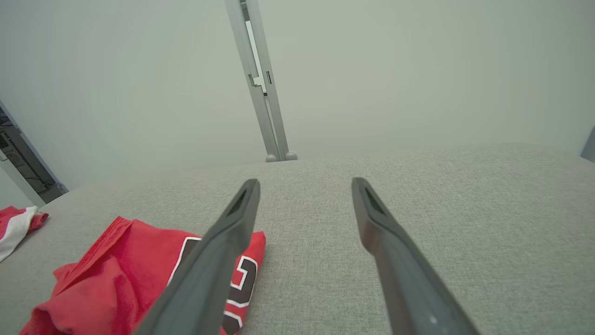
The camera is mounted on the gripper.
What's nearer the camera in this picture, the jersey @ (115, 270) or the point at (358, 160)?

jersey @ (115, 270)

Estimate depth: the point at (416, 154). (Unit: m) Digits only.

0.389

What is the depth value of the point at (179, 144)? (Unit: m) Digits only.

0.814

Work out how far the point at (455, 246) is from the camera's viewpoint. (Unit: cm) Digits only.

21.7

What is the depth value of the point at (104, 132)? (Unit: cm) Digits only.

82.5

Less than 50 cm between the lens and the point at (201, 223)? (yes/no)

yes

